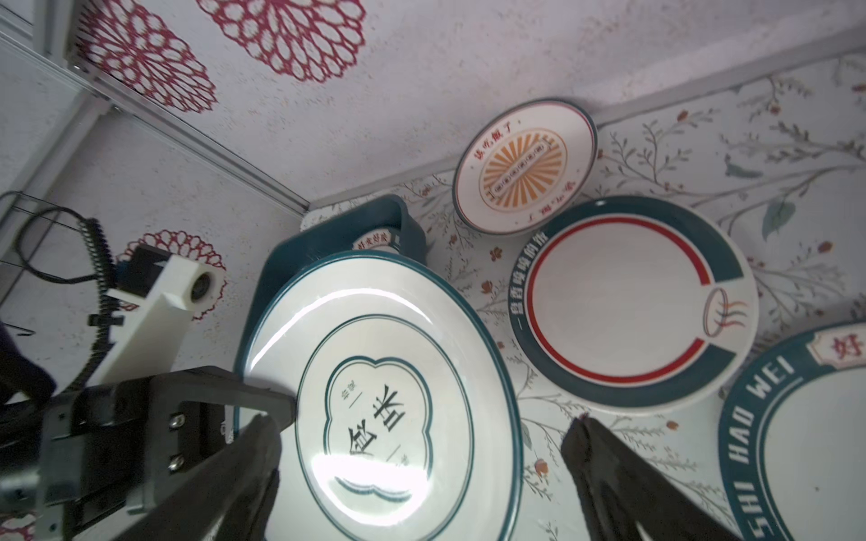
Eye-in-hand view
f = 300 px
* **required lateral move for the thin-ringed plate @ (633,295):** Right
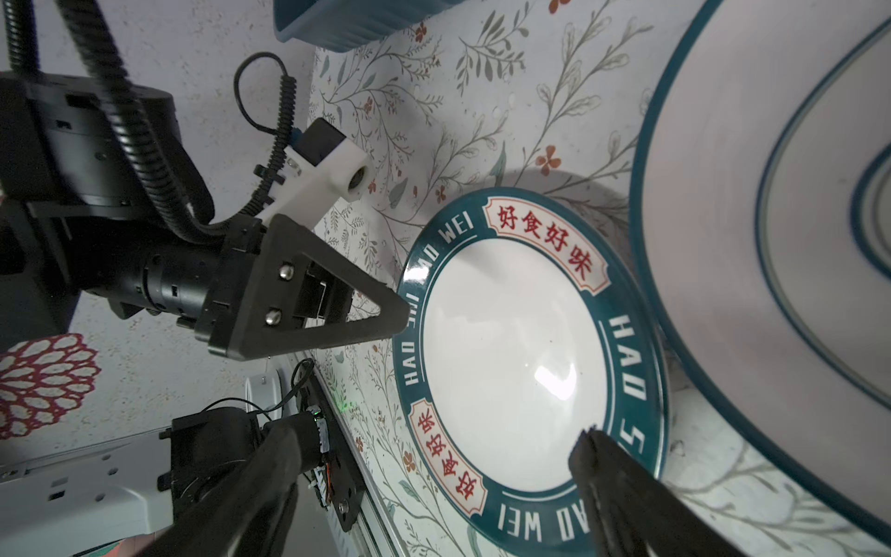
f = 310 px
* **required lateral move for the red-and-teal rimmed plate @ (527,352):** Right
